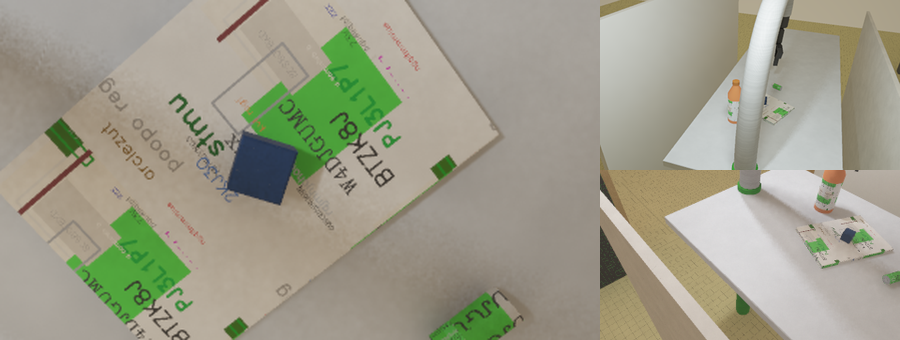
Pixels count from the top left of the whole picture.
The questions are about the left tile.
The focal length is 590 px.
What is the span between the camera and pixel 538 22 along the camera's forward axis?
0.350 m

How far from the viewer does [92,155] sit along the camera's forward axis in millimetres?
324

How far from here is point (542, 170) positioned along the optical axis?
1.196ft

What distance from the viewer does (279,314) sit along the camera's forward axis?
36.1 cm

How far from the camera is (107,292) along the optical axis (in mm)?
337

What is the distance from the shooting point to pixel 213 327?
0.347 meters

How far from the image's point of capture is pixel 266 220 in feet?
1.117

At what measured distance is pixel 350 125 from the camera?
0.337 metres

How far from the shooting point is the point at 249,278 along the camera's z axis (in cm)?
34.5
